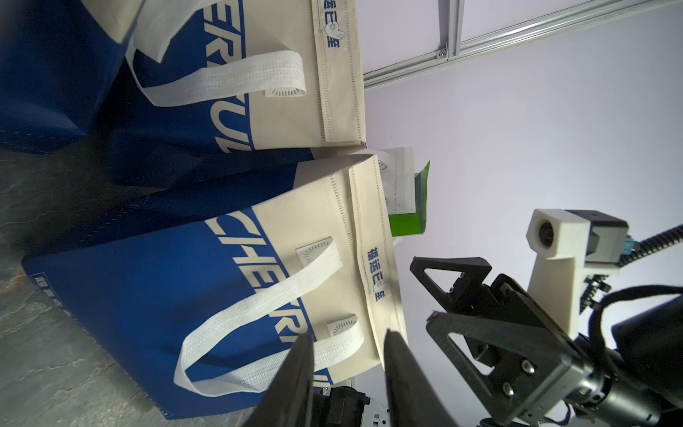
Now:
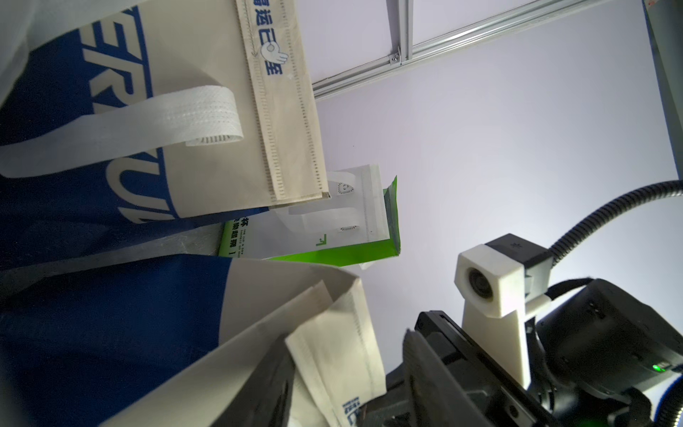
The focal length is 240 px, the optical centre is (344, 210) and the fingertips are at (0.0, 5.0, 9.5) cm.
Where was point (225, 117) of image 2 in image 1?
[295, 75]
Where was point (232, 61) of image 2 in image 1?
[302, 36]
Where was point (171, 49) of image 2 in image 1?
[261, 25]
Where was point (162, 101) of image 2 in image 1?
[253, 60]
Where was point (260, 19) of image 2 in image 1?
[326, 4]
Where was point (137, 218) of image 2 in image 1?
[226, 147]
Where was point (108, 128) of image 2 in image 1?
[216, 77]
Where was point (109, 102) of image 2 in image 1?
[217, 61]
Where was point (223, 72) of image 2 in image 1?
[296, 43]
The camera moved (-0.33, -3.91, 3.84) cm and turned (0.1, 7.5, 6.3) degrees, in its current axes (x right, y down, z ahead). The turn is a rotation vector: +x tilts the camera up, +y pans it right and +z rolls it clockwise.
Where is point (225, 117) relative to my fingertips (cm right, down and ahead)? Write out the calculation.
Match in image 1: (295, 75)
Lens distortion: small, but non-square pixels can throw off triangulation
Depth ≈ 12.9 cm
Right of the camera ≈ -6.4 cm
Down from the camera ≈ -4.7 cm
Offset = (right, down, depth) - fingertips = (-6.4, -4.7, 12.9) - (0.0, 5.0, 9.5) = (-6.4, -9.7, 3.4) cm
Would closing now pinch that exact spot? no
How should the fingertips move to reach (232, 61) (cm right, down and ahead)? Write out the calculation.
Match in image 1: (302, 36)
Lens distortion: small, but non-square pixels can throw off triangulation
Depth ≈ 14.5 cm
Right of the camera ≈ -6.8 cm
Down from the camera ≈ -8.4 cm
Offset = (right, down, depth) - fingertips = (-6.8, -8.4, 14.5) - (0.0, 5.0, 9.5) = (-6.8, -13.4, 5.0) cm
Would closing now pinch that exact spot? no
